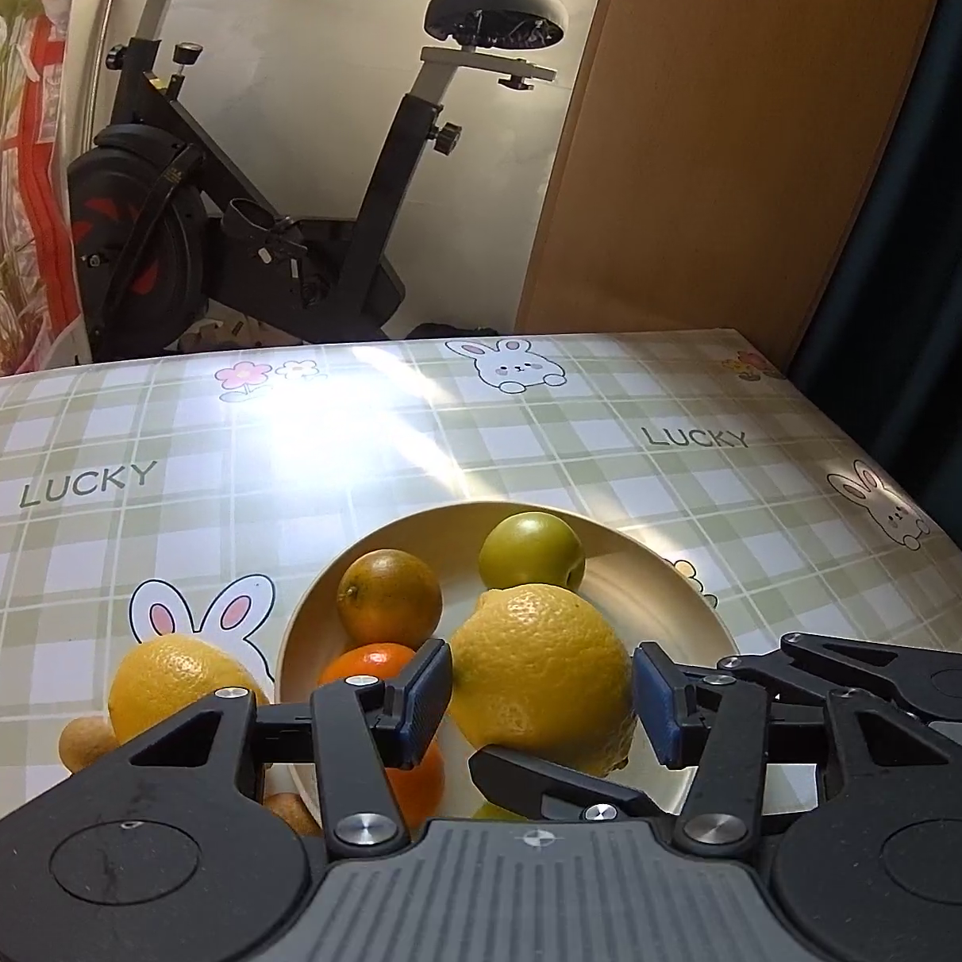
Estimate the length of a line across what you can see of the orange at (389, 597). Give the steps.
Actual span ~ 4.2 cm
Endpoints: (337, 594), (442, 601)
Span in pixels = sqrt((442 - 337)**2 + (601 - 594)**2) = 105 px
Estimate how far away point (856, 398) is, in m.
0.554
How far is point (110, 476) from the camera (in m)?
0.273
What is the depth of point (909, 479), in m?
0.489
